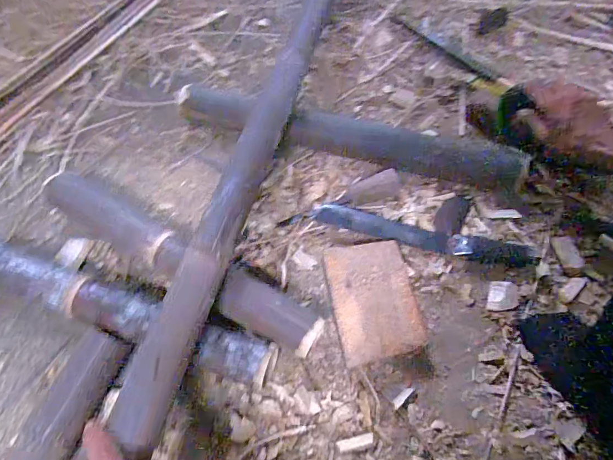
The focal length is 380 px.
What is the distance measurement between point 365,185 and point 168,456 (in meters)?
0.481

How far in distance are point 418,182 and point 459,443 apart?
0.394m

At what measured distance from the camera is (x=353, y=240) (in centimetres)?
62.0

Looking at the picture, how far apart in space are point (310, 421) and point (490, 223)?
1.340 feet

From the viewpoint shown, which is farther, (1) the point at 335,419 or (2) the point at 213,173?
(2) the point at 213,173

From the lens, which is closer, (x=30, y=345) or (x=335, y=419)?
(x=335, y=419)

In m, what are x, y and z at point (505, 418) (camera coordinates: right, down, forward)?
(0.259, 0.245, 0.495)

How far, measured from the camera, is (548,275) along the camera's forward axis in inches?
22.68

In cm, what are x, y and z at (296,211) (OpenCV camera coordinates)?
(-1.7, -2.9, 62.2)

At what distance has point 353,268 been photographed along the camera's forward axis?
558 millimetres

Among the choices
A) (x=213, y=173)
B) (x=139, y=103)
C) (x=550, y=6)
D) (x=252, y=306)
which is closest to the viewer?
(x=252, y=306)

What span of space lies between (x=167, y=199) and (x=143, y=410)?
0.333 meters

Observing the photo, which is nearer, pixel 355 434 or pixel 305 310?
pixel 355 434

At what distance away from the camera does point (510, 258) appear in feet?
1.901

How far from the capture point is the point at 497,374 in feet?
1.695

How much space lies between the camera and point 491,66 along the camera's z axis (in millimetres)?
767

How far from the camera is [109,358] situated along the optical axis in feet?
1.659

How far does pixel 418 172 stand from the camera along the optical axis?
0.665m

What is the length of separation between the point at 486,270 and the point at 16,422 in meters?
0.690

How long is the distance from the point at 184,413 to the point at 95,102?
611mm

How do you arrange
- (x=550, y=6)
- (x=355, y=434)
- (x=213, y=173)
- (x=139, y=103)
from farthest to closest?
(x=550, y=6)
(x=139, y=103)
(x=213, y=173)
(x=355, y=434)

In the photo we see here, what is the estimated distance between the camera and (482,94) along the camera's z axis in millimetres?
713

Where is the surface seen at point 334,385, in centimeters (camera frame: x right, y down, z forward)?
(3.8, 21.2, 52.0)
